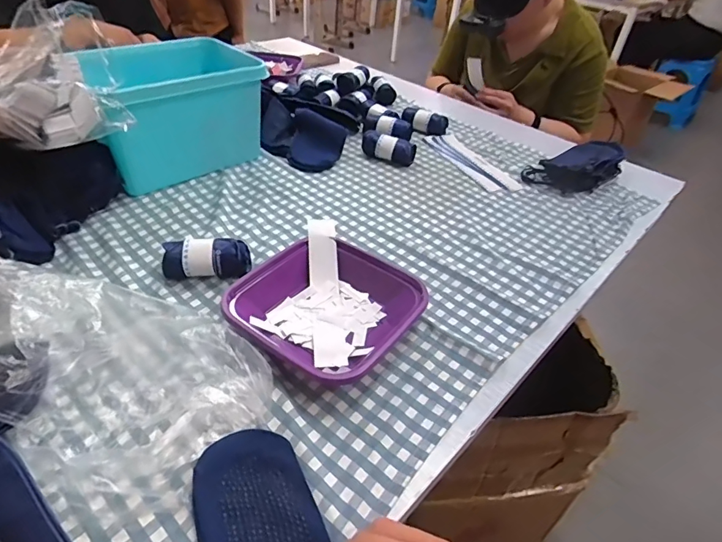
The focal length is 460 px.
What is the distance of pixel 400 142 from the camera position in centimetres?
83.1

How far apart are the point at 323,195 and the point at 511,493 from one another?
667mm

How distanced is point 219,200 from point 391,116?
421mm

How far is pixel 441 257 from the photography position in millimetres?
634

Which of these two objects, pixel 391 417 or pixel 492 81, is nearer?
pixel 391 417

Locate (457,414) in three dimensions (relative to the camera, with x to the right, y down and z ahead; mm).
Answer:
(93, 139, 440)

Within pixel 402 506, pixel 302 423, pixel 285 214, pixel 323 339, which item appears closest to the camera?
pixel 402 506

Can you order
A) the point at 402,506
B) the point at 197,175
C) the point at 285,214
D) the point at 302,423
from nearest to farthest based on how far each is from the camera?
the point at 402,506
the point at 302,423
the point at 285,214
the point at 197,175

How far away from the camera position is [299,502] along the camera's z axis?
14.17 inches

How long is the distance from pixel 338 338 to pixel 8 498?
301 mm

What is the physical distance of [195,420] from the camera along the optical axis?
40.6 centimetres

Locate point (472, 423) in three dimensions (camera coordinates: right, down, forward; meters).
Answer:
(0.107, 0.146, 0.435)

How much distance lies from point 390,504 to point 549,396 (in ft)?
2.348

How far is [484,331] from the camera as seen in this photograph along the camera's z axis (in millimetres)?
531

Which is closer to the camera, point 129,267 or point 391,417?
point 391,417

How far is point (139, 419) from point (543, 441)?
0.663 metres

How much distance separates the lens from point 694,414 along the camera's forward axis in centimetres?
146.8

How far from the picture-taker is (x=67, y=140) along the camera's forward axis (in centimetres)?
54.1

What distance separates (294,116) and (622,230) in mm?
602

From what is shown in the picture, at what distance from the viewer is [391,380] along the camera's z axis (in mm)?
468

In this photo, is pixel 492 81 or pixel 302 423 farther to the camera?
pixel 492 81

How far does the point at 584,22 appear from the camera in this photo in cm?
120.8

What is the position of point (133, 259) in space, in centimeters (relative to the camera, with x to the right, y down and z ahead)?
(-29.0, -1.4, 57.9)
